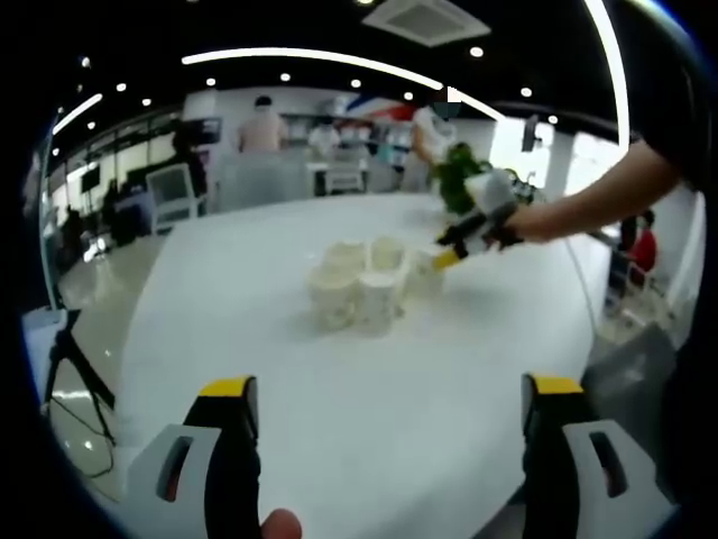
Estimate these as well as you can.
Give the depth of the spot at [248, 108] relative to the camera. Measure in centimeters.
roughly 325.2 cm
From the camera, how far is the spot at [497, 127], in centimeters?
roughly 437.7 cm
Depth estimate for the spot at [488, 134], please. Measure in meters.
roughly 4.629 m
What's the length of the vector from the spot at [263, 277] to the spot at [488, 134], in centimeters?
roughly 604.9 cm
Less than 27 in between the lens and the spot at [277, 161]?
no
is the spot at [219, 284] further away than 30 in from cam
no
